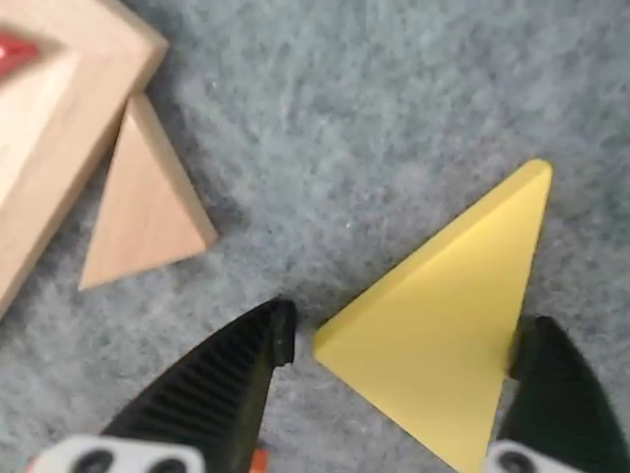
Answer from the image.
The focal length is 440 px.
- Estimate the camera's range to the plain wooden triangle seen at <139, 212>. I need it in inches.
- roughly 3.7 in
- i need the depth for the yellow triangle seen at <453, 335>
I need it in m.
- roughly 0.108 m
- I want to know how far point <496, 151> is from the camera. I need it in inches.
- roughly 3.8 in
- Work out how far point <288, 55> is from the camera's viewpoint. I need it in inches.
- roughly 3.5 in
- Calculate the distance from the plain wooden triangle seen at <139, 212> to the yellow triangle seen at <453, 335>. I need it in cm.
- roughly 7.8 cm
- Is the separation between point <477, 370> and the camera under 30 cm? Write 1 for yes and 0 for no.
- 1
